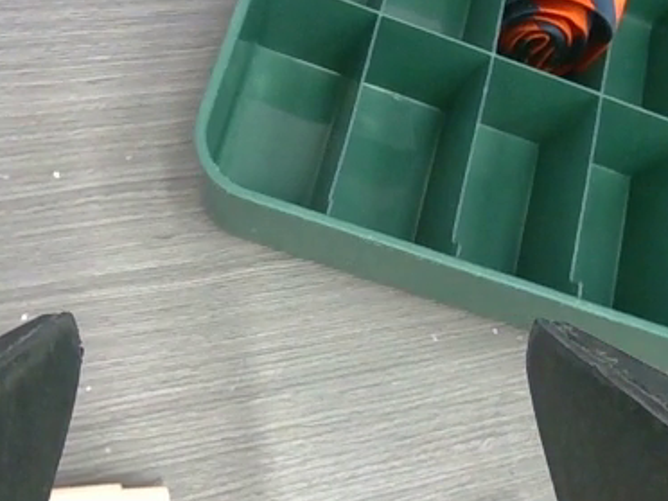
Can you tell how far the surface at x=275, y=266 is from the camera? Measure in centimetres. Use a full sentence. In camera coordinates, the surface at x=275, y=266 has a depth of 39.9 cm.
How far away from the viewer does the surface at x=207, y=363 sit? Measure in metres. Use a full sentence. Looking through the camera, the surface at x=207, y=363 is about 0.379 m away.
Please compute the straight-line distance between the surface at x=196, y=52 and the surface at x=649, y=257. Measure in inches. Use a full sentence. Between the surface at x=196, y=52 and the surface at x=649, y=257, the distance is 10.4 in.
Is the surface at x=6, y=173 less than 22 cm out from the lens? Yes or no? No
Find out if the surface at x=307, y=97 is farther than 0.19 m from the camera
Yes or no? Yes
